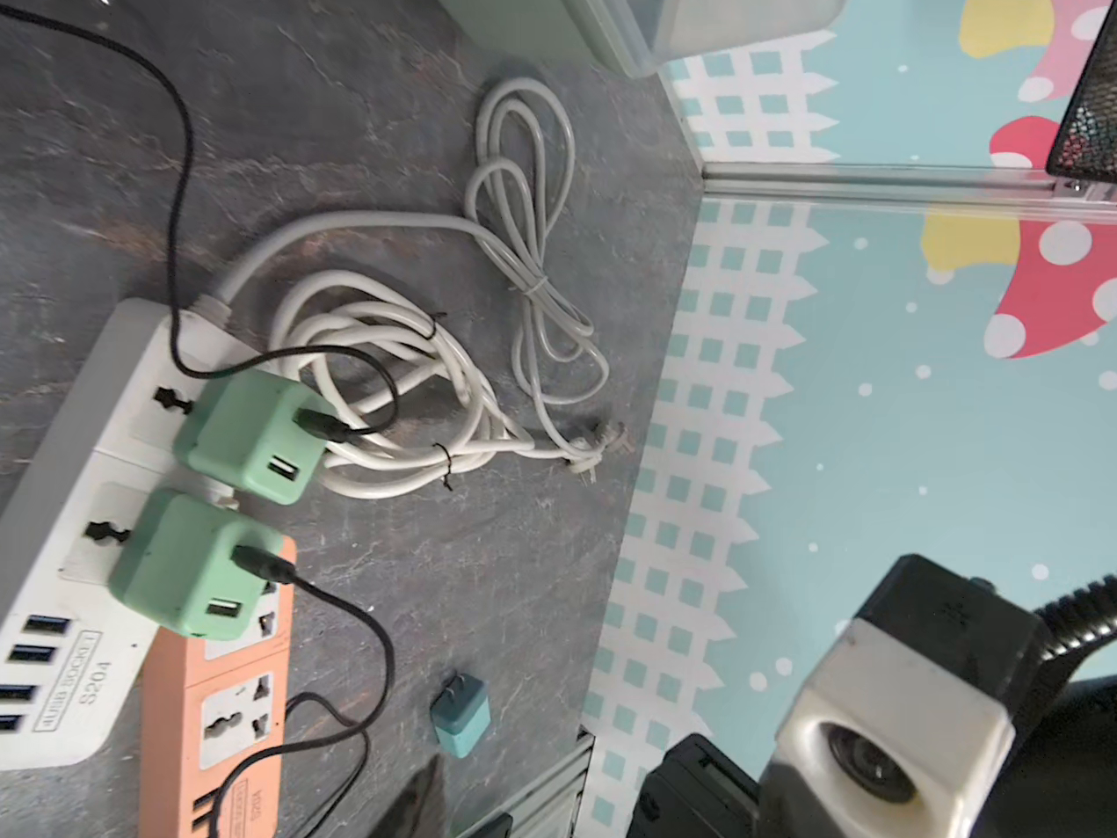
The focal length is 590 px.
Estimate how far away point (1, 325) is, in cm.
19.6
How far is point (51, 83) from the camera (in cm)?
19.4
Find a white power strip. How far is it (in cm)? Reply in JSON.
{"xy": [31, 665], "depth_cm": 19.8}
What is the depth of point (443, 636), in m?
0.454
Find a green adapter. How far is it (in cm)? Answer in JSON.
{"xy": [177, 577], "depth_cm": 20.1}
